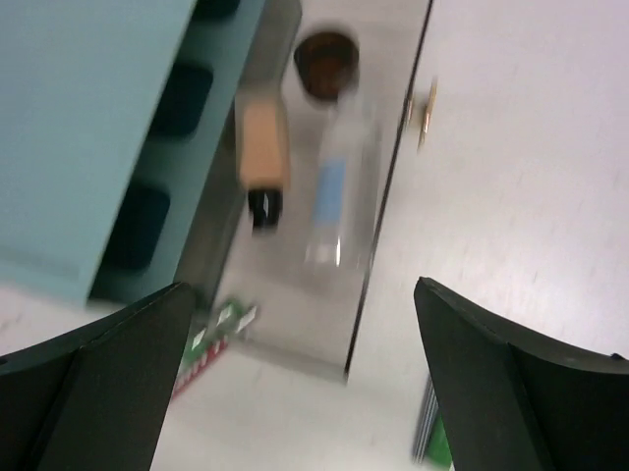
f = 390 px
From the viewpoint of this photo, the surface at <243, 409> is 329mm away.
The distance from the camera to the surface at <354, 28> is 390mm.
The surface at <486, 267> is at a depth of 319mm.
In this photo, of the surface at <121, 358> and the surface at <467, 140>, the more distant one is the surface at <467, 140>.
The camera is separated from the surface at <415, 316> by 321mm.
